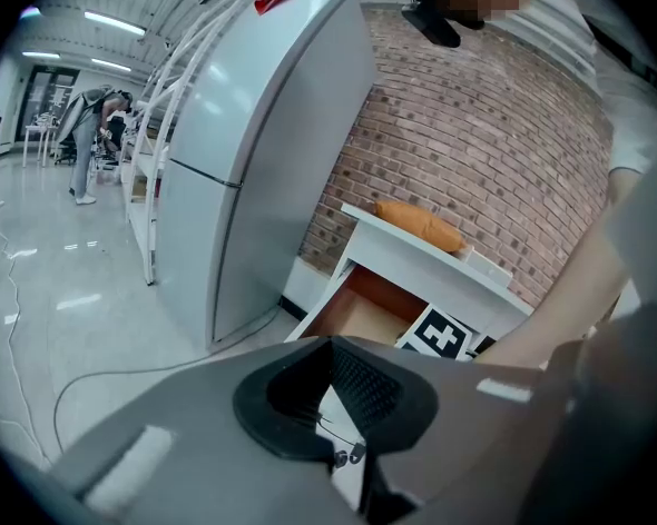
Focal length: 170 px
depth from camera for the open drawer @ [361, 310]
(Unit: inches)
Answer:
16.1
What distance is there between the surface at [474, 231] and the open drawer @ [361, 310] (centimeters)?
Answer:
68.6
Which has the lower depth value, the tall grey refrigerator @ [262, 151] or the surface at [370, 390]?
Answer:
surface at [370, 390]
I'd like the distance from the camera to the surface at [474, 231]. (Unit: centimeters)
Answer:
62.3
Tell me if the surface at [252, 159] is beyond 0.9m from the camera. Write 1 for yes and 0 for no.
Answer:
0
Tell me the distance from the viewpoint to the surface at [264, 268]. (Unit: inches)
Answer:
27.9
